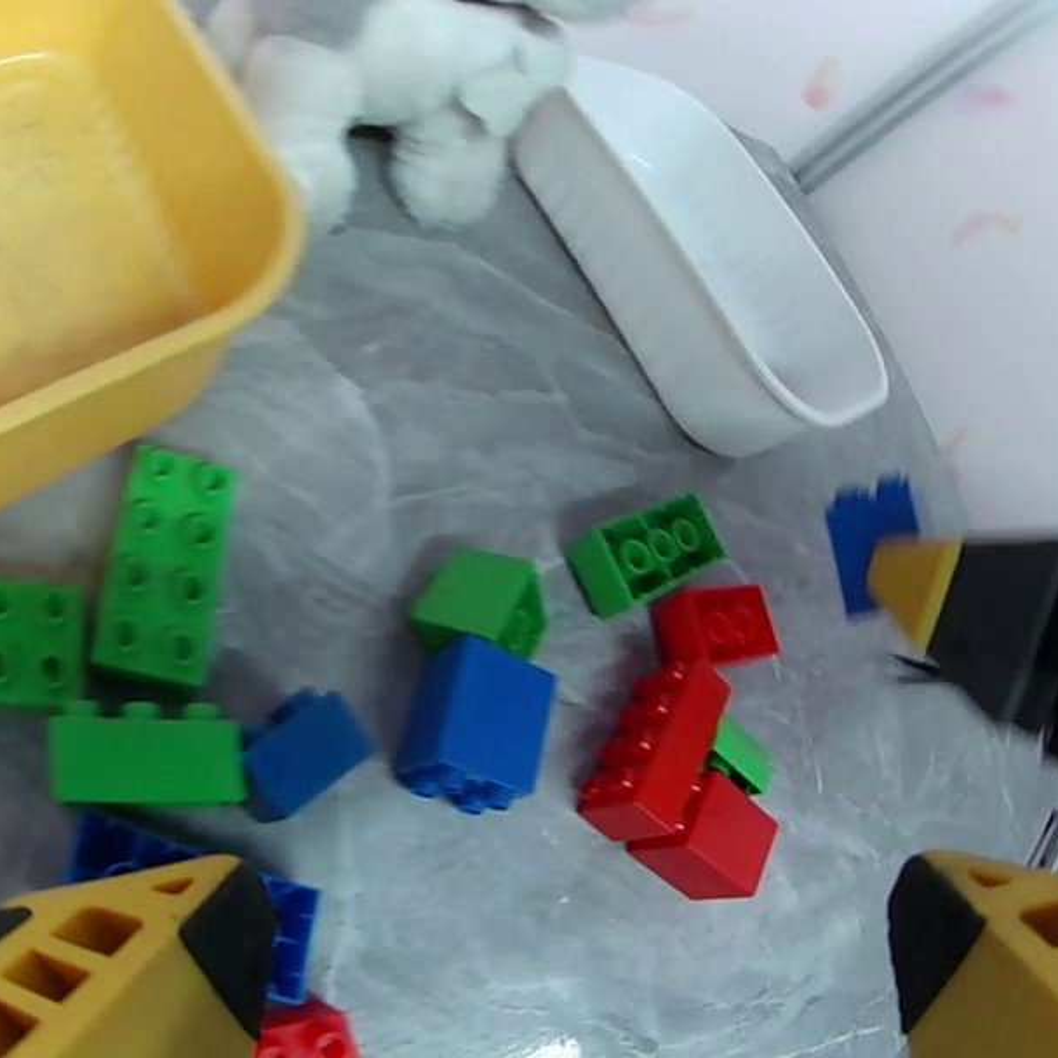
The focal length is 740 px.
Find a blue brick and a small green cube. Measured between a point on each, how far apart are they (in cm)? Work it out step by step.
Blue brick: pixel (477, 721), depth ≈ 19.5 cm
Small green cube: pixel (632, 559), depth ≈ 27.9 cm
Offset across the image ≈ 6.4 cm
Depth offset = 27.9 - 19.5 = 8.4 cm
Straight-line distance = sqrt(offset across the image^2 + depth offset^2) = sqrt(6.4^2 + 8.4^2) = 10.6 cm
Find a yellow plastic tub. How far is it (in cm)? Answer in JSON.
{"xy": [105, 214], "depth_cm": 19.8}
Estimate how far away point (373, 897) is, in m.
0.185
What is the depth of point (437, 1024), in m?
0.178
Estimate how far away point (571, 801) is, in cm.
23.9
